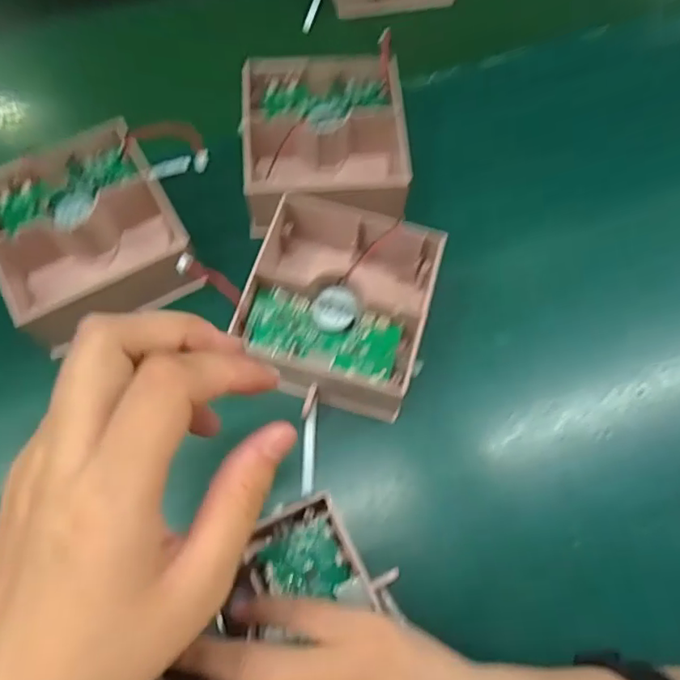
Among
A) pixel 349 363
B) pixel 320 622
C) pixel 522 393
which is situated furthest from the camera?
pixel 522 393

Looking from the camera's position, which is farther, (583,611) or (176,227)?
(583,611)

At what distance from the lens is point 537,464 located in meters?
0.628

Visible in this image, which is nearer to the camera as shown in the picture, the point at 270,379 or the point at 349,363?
the point at 270,379

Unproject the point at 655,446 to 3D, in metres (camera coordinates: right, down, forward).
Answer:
(0.319, 0.108, 0.566)

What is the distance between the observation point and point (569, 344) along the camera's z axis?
637mm

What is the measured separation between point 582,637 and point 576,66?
0.583 metres

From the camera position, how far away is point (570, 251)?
0.626 meters

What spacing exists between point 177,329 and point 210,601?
0.269ft

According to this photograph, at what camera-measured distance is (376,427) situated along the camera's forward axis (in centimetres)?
68.7

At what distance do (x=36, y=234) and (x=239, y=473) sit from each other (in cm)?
22.2

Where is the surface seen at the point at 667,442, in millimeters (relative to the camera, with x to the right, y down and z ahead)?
(325, 102, 556)

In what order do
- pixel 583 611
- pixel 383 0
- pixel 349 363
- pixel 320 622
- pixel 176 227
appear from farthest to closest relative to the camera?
pixel 583 611 → pixel 383 0 → pixel 176 227 → pixel 349 363 → pixel 320 622

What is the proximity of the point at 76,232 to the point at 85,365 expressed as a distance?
0.636 ft

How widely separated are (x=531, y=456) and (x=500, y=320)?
0.543 feet

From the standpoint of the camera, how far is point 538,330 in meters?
0.658

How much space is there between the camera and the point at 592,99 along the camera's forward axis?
579mm

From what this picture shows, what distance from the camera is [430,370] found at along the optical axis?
0.698m

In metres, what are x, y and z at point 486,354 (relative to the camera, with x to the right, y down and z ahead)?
(0.180, 0.018, 0.689)

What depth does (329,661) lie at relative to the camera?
223 millimetres

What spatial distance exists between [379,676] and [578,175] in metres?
0.555

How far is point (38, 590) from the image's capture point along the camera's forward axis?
0.147 metres
